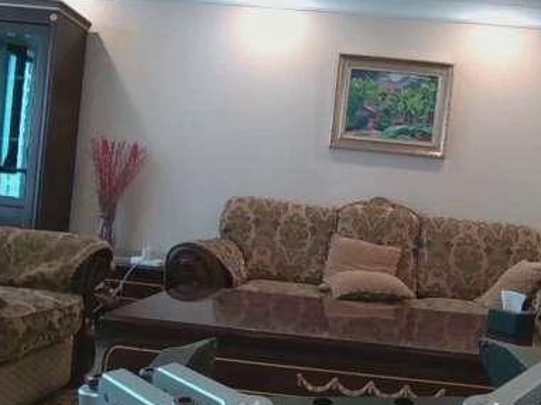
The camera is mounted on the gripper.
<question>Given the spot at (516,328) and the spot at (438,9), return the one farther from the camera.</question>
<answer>The spot at (438,9)</answer>
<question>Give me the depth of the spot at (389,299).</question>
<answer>2.84 metres</answer>
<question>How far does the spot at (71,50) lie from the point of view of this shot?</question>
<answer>3.92 metres</answer>
